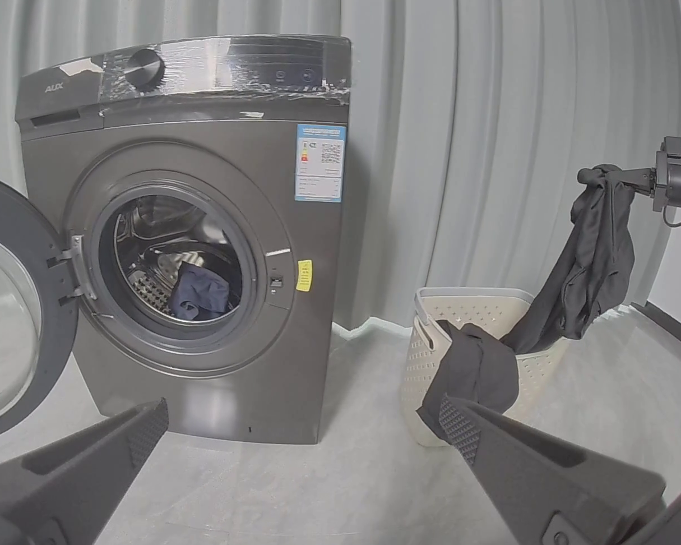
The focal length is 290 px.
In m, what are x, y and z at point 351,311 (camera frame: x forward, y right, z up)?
(1.132, 0.042, -0.151)

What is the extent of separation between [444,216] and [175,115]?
989 millimetres

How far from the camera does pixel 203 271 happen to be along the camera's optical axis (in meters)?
0.645

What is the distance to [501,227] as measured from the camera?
3.638ft

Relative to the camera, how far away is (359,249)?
1.025m

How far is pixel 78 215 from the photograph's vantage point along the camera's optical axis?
38.6 cm

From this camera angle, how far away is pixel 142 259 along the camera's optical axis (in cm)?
72.3

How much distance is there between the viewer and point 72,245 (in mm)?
402

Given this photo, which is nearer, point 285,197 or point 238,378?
point 285,197

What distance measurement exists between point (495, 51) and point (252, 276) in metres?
1.091

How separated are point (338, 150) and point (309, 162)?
4.5 cm

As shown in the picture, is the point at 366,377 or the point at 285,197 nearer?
the point at 285,197

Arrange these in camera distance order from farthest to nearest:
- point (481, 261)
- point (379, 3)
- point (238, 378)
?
point (481, 261) → point (379, 3) → point (238, 378)

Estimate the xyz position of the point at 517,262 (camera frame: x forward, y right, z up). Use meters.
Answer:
(1.218, 0.793, 0.036)

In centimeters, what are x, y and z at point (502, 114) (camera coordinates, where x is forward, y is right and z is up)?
(96.3, 63.7, 58.8)

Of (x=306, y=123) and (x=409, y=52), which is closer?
(x=306, y=123)

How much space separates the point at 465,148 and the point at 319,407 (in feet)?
3.170

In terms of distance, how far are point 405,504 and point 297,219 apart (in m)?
0.656

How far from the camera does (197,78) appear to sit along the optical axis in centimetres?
32.0

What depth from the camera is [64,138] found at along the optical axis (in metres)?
0.319

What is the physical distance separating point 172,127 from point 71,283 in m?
0.345

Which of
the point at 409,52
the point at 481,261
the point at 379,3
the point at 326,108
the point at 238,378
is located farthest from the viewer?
the point at 481,261

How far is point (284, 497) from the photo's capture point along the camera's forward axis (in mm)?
547
